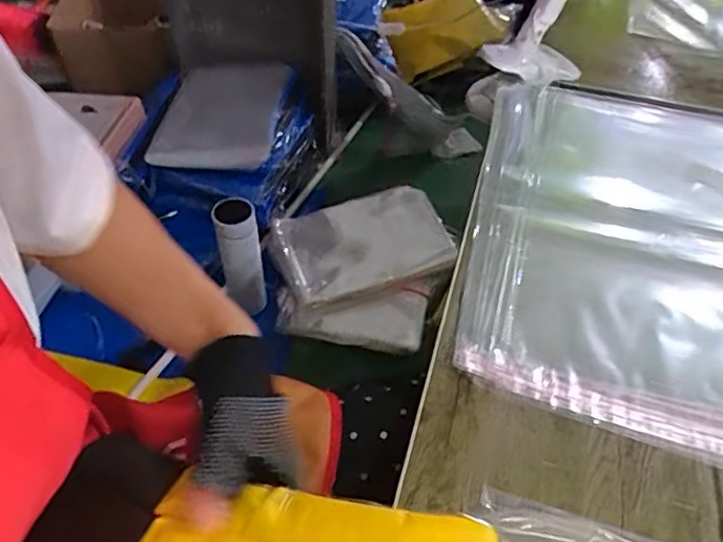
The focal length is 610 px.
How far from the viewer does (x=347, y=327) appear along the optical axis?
41.65 inches

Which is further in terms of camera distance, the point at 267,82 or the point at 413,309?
the point at 267,82

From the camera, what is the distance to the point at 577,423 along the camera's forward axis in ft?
1.525

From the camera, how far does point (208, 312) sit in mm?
392

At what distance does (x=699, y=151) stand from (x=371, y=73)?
0.756 metres

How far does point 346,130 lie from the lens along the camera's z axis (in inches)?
58.30

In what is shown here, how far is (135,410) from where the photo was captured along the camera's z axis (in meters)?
0.482

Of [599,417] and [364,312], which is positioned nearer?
[599,417]

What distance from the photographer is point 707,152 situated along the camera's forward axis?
27.71 inches

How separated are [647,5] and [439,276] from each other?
1.867 feet

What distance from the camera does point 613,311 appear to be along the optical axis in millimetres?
544

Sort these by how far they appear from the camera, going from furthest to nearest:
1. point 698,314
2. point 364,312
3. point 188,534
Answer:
1. point 364,312
2. point 698,314
3. point 188,534

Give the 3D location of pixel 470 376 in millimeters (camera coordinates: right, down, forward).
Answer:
(86, 84, 488)

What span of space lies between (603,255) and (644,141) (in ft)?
0.729

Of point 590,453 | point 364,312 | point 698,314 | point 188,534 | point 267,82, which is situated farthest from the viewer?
point 267,82

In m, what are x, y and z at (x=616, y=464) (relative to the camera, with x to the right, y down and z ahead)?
(0.184, 0.140, 0.444)

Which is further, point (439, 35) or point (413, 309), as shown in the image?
point (439, 35)

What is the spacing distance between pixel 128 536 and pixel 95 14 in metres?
1.538

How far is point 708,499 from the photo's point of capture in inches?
17.14

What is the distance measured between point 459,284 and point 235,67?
0.901 m

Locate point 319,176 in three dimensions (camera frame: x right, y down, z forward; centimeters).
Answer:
(-9.7, -22.0, 143.4)

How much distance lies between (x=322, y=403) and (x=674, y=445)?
0.891 ft

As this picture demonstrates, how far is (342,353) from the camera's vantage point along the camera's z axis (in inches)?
40.48
